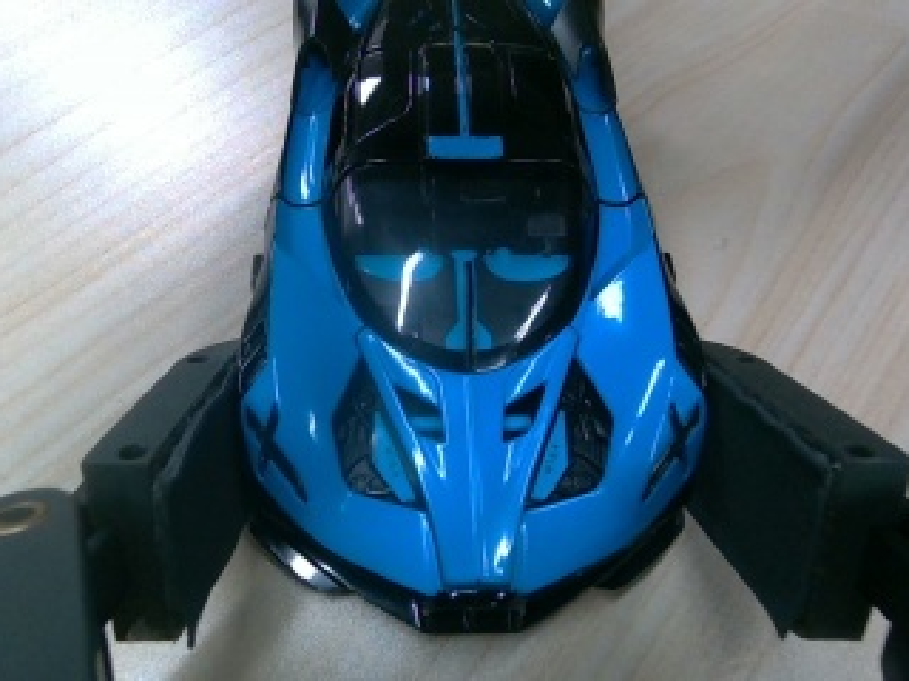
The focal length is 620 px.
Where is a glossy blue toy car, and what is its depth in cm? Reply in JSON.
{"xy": [472, 364], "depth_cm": 8.0}
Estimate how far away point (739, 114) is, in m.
0.15
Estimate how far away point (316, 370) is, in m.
0.08
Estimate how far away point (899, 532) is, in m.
0.06
